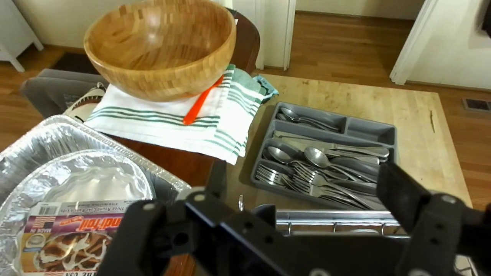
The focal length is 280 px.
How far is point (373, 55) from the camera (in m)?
2.370
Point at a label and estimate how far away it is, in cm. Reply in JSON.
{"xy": [70, 228], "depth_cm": 41.3}
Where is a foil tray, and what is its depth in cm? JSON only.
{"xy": [60, 137], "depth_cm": 48.5}
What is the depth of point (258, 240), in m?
0.083
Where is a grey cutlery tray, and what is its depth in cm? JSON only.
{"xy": [363, 132], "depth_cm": 72.6}
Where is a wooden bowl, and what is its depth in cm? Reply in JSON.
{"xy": [159, 44], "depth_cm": 64.7}
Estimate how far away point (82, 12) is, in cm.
224.9
